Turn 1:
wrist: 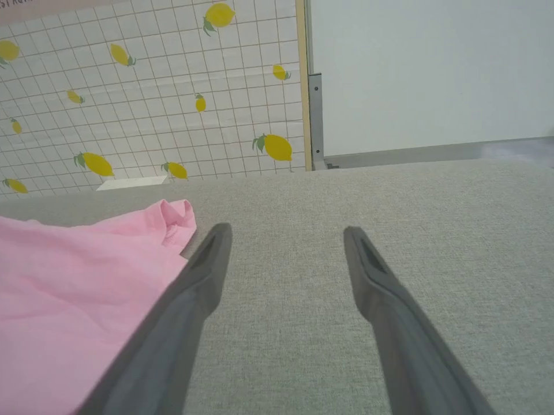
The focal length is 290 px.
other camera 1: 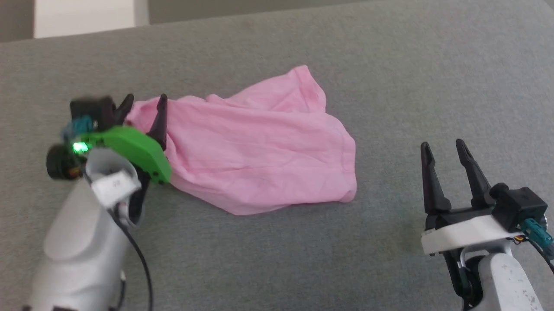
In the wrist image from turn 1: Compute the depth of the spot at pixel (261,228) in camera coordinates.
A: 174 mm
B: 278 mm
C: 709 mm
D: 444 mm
B

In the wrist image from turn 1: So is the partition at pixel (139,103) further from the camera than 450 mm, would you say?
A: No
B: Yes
B

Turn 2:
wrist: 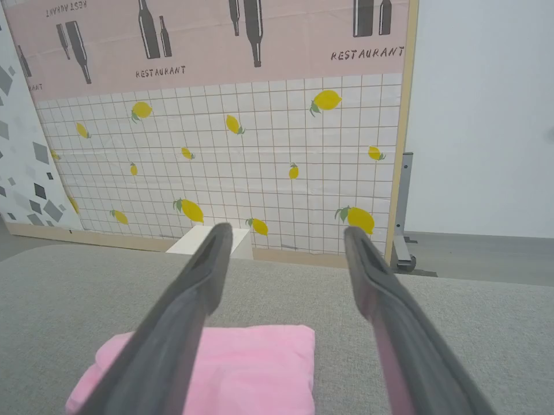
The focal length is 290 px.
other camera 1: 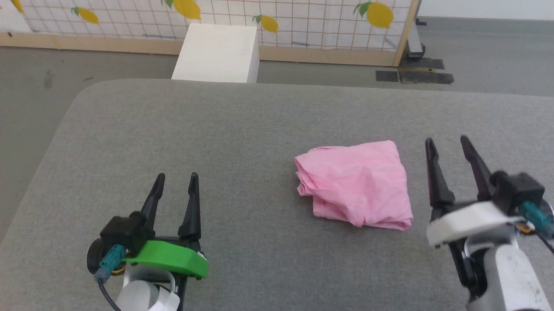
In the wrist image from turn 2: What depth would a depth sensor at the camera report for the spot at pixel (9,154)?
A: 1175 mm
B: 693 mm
A

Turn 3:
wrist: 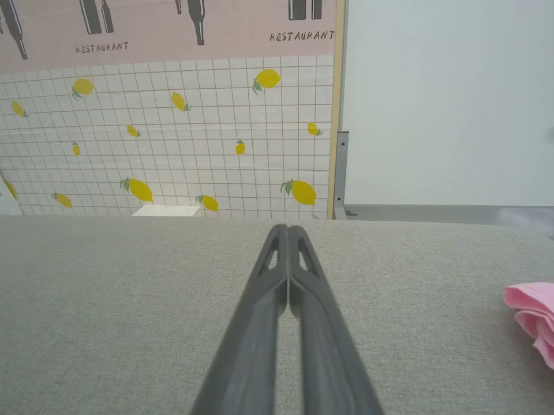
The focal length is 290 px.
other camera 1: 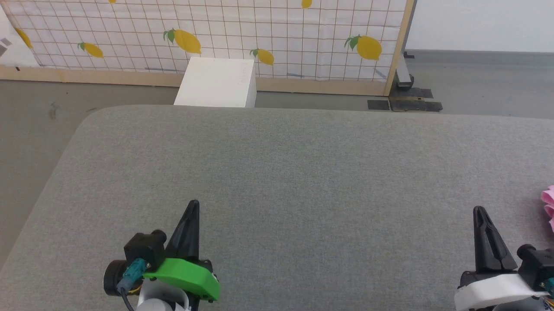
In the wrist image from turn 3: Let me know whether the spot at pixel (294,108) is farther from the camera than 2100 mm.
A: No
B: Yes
A

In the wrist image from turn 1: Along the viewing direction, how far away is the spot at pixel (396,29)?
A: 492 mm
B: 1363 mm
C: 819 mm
C

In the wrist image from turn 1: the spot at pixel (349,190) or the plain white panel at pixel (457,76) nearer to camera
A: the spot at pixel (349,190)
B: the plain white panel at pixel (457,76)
A

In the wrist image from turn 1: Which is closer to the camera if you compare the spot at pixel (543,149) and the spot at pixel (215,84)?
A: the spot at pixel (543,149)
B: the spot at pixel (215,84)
B

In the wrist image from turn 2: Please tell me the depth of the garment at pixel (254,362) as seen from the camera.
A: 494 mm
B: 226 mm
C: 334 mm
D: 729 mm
B

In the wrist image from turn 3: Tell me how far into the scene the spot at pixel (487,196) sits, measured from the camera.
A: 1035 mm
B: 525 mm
A

